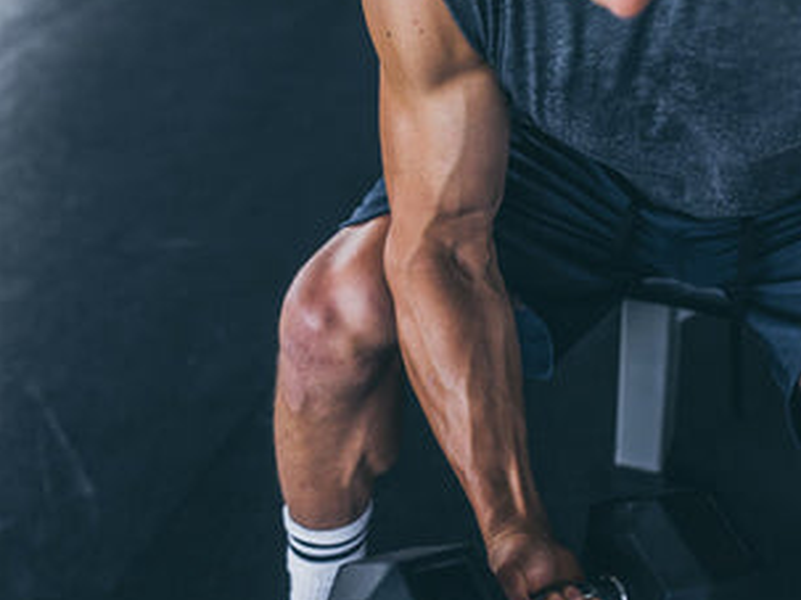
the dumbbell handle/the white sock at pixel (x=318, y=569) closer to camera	the dumbbell handle
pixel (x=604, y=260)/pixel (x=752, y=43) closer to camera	pixel (x=752, y=43)
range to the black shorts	1.53 meters
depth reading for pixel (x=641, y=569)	1.34 meters
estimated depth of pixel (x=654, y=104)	1.44 meters
